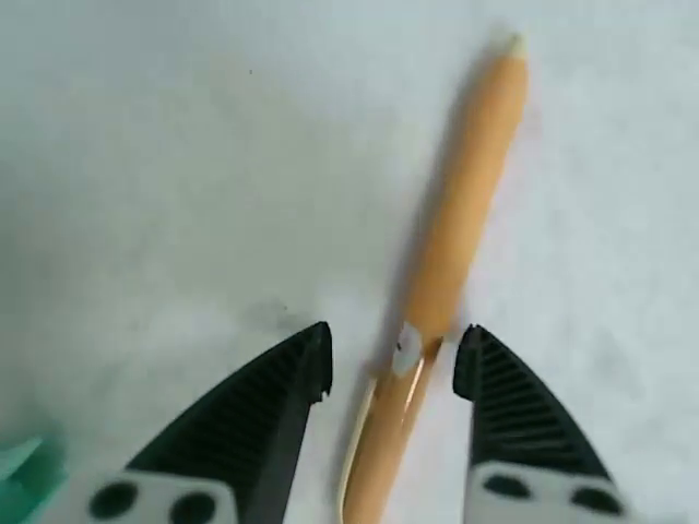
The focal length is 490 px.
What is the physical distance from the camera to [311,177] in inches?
5.50

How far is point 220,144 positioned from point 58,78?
0.044 meters

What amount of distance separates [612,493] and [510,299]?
8.1cm

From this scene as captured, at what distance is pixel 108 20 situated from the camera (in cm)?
12.6

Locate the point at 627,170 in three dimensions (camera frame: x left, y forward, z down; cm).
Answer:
(-7.6, 14.2, -2.6)

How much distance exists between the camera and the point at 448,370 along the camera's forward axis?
167 millimetres

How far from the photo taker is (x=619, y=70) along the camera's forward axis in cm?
13.3

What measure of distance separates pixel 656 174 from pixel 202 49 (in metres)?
0.130

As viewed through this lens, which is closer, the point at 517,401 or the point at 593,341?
the point at 517,401

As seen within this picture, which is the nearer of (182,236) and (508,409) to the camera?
(508,409)

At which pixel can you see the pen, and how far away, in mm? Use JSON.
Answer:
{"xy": [448, 263], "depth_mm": 147}

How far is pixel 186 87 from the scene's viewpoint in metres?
0.130

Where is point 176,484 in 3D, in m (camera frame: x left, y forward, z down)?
(0.029, 0.078, 0.035)

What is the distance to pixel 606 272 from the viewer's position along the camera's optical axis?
0.498 feet

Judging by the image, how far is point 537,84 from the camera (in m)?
0.134

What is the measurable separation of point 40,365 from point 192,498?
10.7cm

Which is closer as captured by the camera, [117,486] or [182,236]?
[117,486]

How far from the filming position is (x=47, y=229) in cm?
14.2
